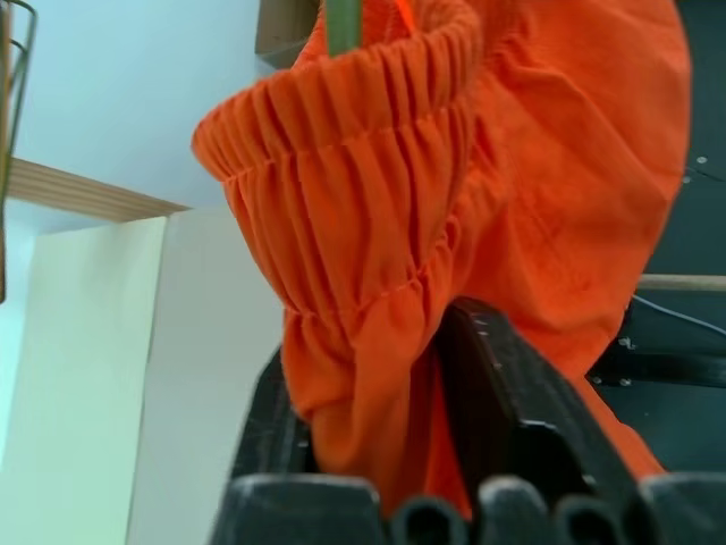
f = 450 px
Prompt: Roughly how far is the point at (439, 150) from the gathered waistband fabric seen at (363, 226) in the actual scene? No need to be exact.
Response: 15 millimetres

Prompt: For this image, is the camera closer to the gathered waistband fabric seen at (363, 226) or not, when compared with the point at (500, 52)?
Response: yes

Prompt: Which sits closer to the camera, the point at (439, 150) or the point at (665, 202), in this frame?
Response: the point at (439, 150)

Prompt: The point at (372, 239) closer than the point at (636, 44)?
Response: yes

